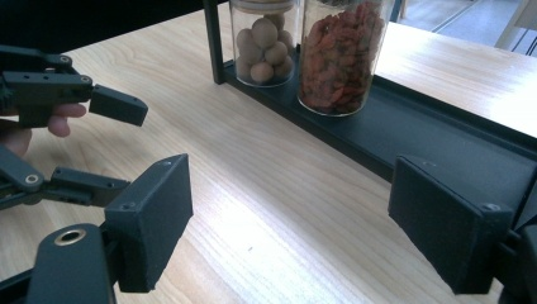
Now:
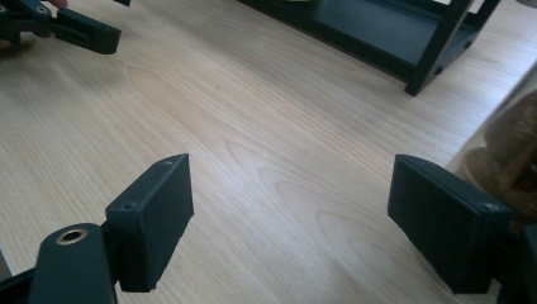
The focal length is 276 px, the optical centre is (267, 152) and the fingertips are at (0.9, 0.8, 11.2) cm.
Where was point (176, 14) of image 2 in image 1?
[194, 122]
